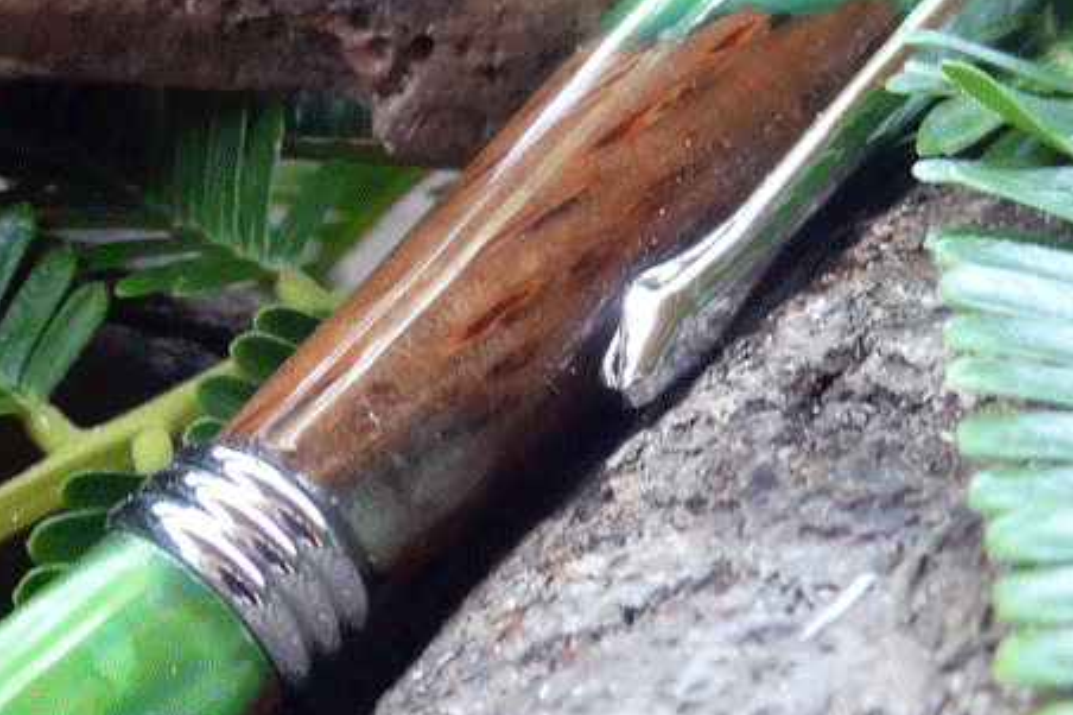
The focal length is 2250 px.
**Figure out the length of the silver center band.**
11 mm

